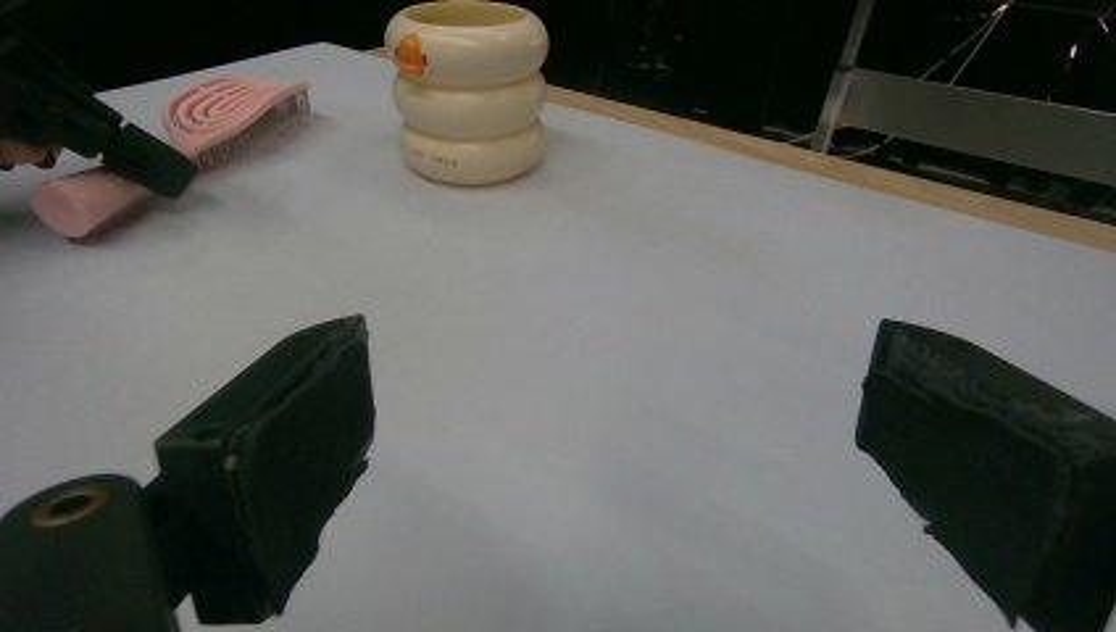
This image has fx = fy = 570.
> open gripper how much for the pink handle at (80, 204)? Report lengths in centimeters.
About 2.8 cm.
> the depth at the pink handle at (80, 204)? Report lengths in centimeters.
About 30.0 cm from the camera.
